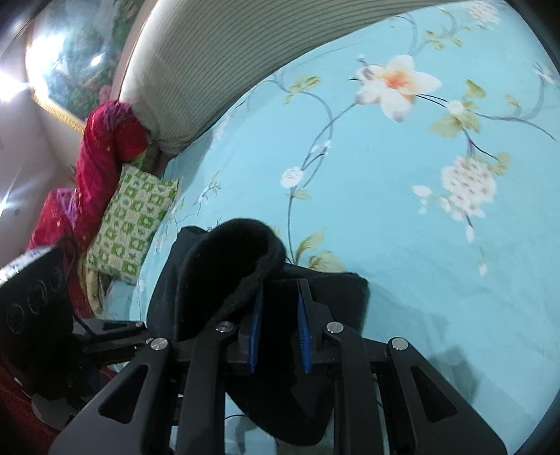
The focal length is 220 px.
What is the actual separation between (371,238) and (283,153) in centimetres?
16.3

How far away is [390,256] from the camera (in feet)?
0.425

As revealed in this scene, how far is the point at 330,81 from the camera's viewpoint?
0.230 meters

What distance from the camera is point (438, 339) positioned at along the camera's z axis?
8.4cm

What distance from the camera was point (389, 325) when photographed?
110 mm

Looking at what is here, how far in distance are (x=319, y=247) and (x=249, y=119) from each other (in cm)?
28.3

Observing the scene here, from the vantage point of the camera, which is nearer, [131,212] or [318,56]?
[318,56]

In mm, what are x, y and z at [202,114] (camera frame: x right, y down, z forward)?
(-193, -299, 469)

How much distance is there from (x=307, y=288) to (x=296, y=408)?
3.27 inches

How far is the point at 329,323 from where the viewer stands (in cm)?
8.1

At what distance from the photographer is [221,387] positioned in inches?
1.97

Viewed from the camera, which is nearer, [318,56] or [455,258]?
[455,258]

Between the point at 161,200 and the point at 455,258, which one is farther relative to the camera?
the point at 161,200

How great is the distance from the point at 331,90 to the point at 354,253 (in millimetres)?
212

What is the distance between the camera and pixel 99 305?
18.94 inches

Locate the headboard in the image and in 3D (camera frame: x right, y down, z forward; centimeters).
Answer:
(209, 63), at (-14.0, -34.5, 32.7)

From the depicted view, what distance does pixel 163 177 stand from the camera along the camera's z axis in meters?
0.669

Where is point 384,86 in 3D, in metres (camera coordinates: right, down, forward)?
(0.119, -0.162, 0.179)
